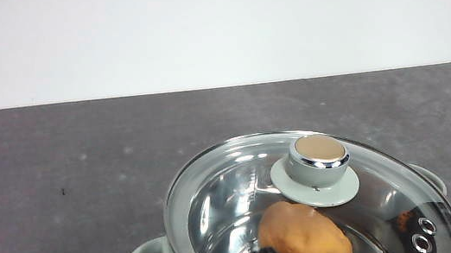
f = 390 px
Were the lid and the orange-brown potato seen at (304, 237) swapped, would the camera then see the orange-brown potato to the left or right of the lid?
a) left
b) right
b
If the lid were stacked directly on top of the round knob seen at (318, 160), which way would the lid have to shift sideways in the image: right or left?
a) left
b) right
a
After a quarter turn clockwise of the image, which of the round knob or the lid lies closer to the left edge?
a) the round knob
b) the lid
b
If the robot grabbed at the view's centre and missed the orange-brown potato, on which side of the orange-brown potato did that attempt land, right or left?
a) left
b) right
a
